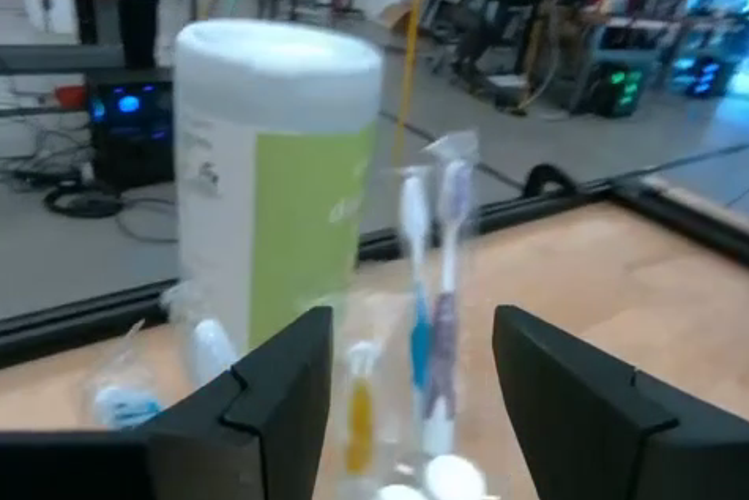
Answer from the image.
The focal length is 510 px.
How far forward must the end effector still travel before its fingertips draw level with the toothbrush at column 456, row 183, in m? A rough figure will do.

approximately 0.14 metres

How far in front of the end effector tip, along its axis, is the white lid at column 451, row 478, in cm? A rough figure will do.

approximately 5 centimetres

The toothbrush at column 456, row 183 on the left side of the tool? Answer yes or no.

no

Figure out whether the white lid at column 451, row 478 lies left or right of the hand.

right

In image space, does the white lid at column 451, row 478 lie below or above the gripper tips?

below

